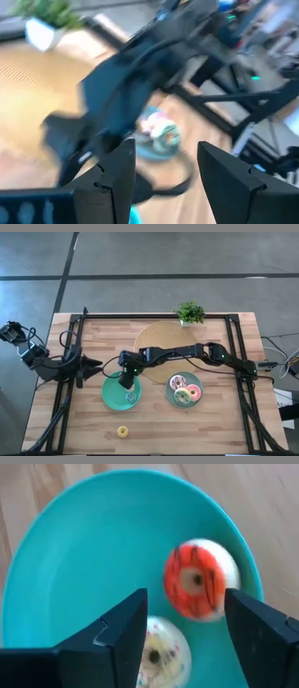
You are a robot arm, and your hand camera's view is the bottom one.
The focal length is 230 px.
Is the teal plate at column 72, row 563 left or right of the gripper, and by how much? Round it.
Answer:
For the teal plate at column 72, row 563: 4in to the left.
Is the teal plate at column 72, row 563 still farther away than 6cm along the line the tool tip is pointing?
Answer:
Yes.
